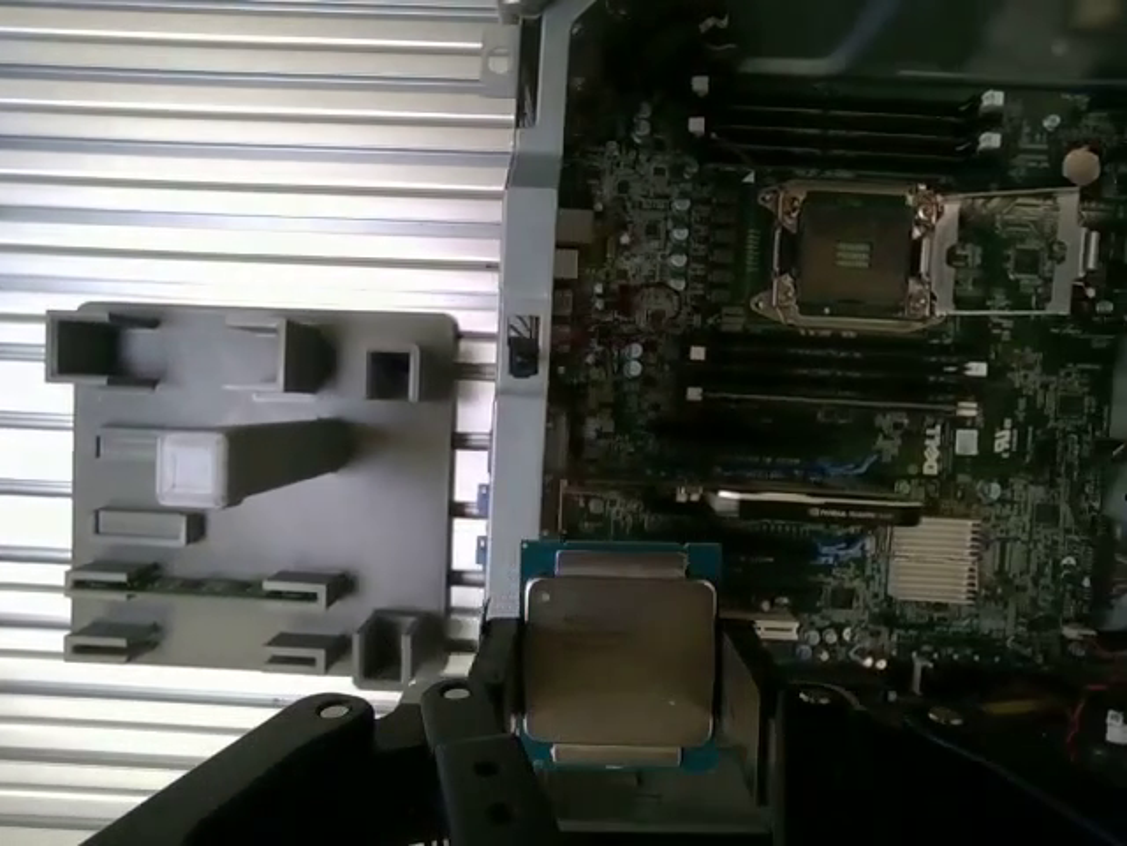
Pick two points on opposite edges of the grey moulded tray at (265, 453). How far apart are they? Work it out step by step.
Physical span ≈ 21.6 cm
Opposite edges: (75, 489), (448, 502)
Span in pixels = sqrt((448 - 75)^2 + (502 - 489)^2) = 373 px
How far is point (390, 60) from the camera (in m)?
0.386
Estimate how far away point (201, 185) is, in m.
0.394
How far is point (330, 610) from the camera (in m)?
0.397
